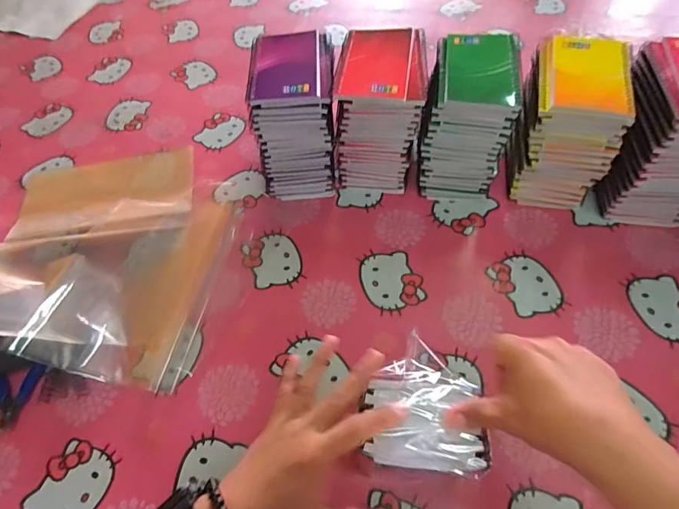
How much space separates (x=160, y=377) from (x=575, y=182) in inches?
21.80

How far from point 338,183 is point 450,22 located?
18.88 inches

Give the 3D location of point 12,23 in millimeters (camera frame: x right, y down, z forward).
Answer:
(-710, -503, 900)

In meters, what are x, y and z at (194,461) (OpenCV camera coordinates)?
(-0.149, 0.212, 0.451)

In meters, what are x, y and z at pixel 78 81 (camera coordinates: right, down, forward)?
(-0.490, -0.327, 0.786)

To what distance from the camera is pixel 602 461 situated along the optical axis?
0.817ft

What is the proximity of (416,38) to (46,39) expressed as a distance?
0.81 m

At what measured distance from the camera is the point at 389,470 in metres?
0.43

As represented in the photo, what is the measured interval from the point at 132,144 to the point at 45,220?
0.18m

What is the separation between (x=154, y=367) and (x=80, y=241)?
0.22 m

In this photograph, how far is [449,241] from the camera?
56.8 centimetres

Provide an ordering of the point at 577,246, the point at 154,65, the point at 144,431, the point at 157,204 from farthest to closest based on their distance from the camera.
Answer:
the point at 154,65 > the point at 157,204 > the point at 577,246 > the point at 144,431

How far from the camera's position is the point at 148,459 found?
0.45 metres

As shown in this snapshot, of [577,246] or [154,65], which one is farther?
[154,65]

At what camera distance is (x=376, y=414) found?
32.1cm

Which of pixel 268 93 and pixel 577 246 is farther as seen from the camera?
pixel 577 246

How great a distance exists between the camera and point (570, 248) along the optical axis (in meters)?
0.55

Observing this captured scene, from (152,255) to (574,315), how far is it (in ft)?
1.74

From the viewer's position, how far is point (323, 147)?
1.798 feet

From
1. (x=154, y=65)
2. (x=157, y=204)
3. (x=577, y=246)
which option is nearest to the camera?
(x=577, y=246)

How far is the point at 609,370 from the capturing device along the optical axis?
290 mm

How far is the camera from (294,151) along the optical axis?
0.55 metres

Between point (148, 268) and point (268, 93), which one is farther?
point (148, 268)
